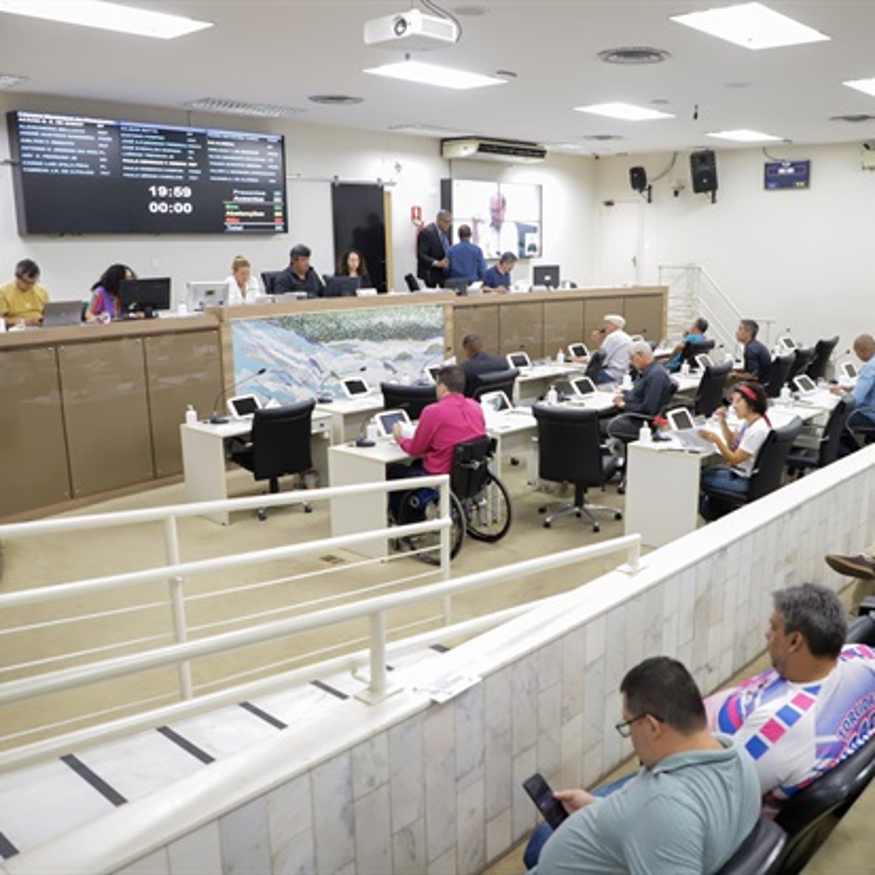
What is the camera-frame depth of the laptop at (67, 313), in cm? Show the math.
Edge pixels: (42, 314), (85, 312)
Physical span across the line of sight ≈ 32.3 cm
Apparent span = √((85 - 42)² + (314 - 312)²) = 43 px
Focal length ≈ 890 px
Distance = focal length · physical span / apparent span = 890 · 32.3 / 43 = 668.5 cm
